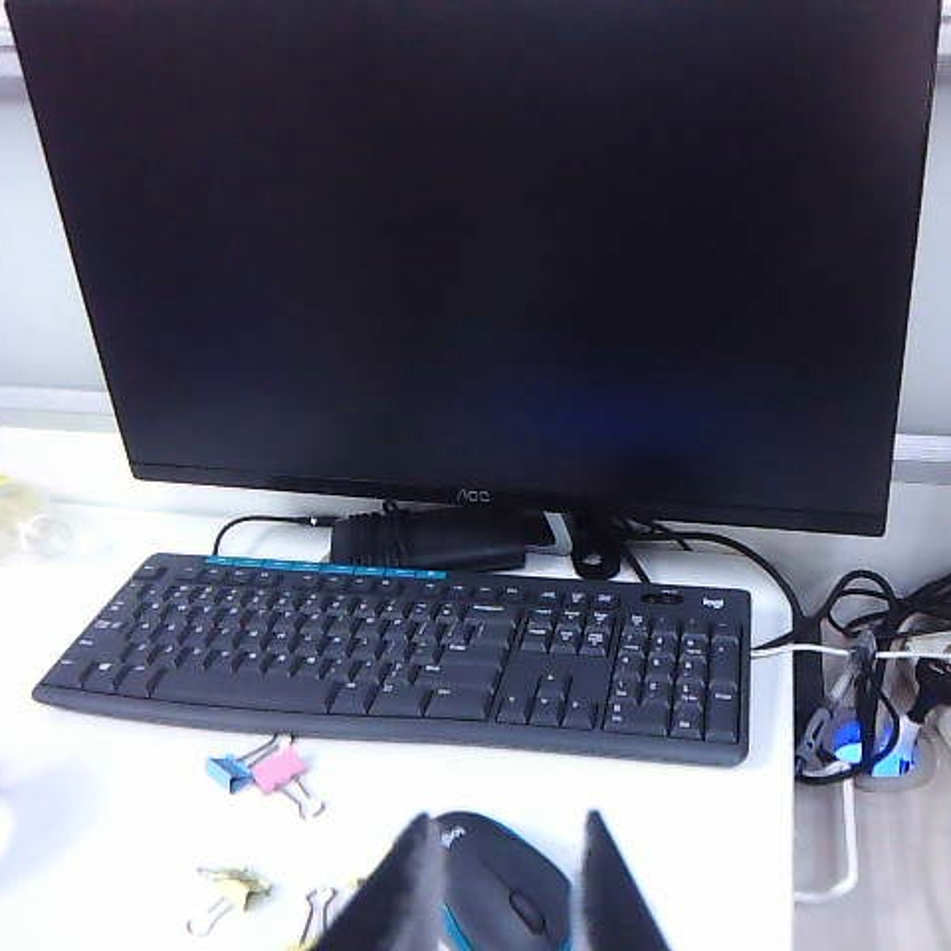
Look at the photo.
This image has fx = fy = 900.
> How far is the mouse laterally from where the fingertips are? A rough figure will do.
left by 4 cm
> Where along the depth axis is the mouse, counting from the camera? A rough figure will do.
40 cm
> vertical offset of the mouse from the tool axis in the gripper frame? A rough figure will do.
down by 29 cm
